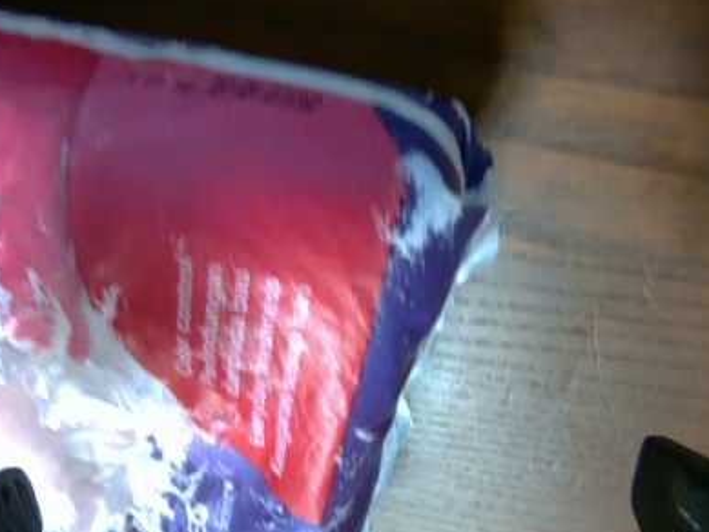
[request] In this image, how far are the gripper's fingertips from the snack bag near (x=126, y=237)? A rough figure will do.
[reply] 2 inches
